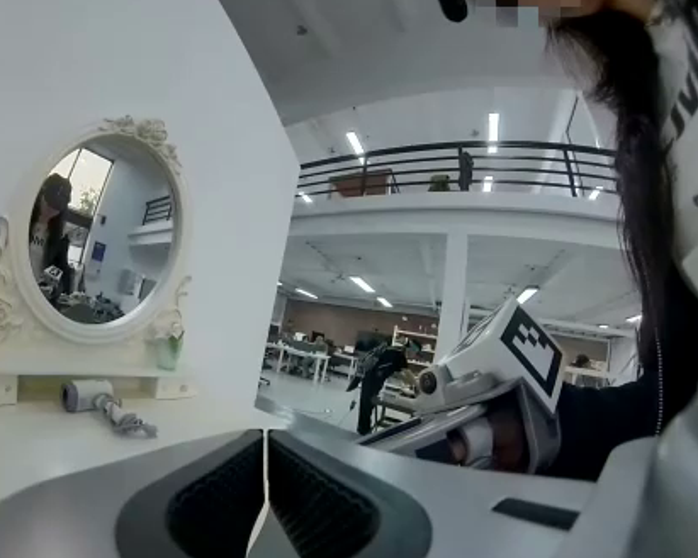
whats closer to the camera the point at (372,480) or the point at (469,192)
Tell me briefly. Answer: the point at (372,480)
whats closer to the camera the point at (461,280) or the point at (119,189)
Tell me briefly. Answer: the point at (119,189)
whats closer to the camera the point at (450,163) or the point at (172,139)
Tell me briefly. Answer: the point at (172,139)
How far does the point at (442,221) lie from the point of view of this shot, in m? Tell me briefly. Answer: Somewhere near 2.86 m.
How far is the point at (450,163) located from the point at (119,189), in m? Tell me briefly. Answer: Somewhere around 3.78 m.
Estimate the distance that separates the point at (442,221) and the point at (461,280). I need it in m. Tell me briefly. Answer: Somewhere around 0.68 m.
Roughly how far is the point at (172,139) from the point at (469,192) in the actual scene, in m? Tell me briefly. Answer: Close to 2.88 m.
